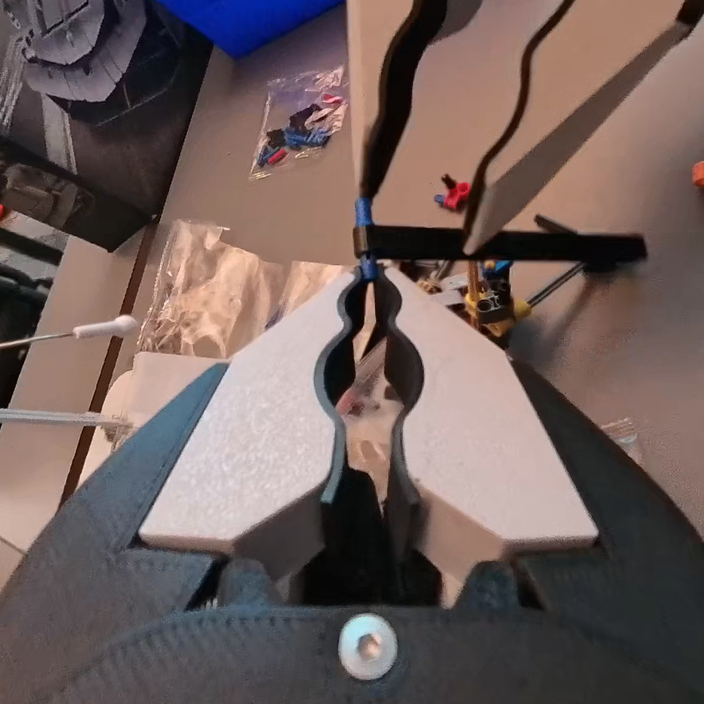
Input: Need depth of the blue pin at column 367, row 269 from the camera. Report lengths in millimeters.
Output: 130 mm.
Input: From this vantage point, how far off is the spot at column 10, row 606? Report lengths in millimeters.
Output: 60 mm.
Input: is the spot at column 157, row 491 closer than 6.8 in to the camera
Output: Yes.
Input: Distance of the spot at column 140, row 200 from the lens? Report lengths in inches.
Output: 16.9 in.
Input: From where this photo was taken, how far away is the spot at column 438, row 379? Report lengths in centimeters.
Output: 9.0 cm.
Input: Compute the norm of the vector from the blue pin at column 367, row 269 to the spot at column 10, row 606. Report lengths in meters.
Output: 0.099 m.
